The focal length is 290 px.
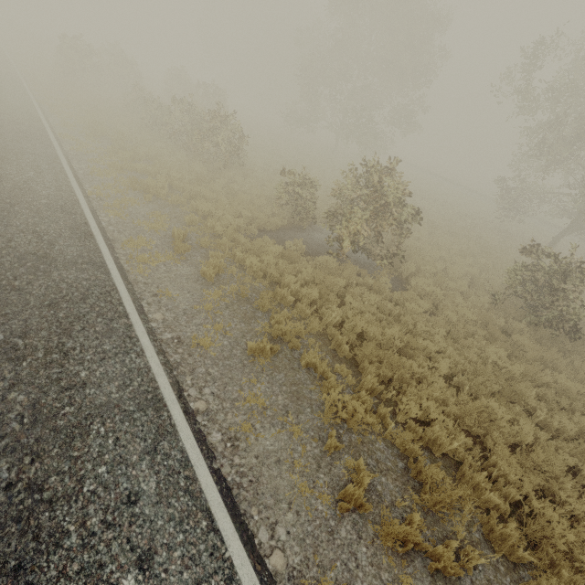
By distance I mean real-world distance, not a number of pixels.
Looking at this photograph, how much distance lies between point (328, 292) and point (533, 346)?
6582 millimetres

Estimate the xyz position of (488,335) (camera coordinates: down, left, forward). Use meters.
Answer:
(1.38, -6.23, 9.29)

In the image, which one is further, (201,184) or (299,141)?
(299,141)

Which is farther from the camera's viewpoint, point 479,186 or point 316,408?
point 479,186

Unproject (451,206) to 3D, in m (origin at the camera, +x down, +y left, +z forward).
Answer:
(-7.35, -13.49, 24.88)

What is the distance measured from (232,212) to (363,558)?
418 inches

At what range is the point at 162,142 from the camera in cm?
1664

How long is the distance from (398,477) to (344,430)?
111cm

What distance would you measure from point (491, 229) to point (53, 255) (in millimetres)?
26102

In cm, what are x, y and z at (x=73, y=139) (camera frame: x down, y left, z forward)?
(-717, 1025, 1370)

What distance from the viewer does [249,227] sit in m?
11.2

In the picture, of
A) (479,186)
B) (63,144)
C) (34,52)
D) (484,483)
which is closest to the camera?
(484,483)

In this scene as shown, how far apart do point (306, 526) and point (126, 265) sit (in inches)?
264

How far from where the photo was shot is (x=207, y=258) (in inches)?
343

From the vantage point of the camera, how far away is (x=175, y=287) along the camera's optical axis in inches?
284

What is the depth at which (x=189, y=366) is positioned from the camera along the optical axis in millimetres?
5477

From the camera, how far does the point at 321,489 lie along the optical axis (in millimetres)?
4379

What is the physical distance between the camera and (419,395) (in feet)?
21.0

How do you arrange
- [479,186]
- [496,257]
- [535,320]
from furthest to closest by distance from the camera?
1. [479,186]
2. [496,257]
3. [535,320]

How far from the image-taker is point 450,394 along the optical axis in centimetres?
652

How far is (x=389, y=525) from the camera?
13.2 ft

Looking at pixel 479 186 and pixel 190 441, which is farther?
pixel 479 186
